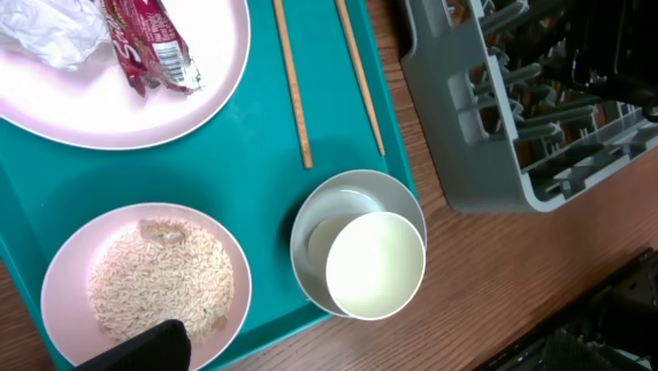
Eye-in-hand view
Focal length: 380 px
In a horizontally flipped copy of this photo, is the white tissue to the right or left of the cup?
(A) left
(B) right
(B)
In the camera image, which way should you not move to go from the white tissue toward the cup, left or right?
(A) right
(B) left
(B)
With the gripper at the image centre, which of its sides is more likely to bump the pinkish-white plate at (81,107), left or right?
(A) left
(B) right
(A)
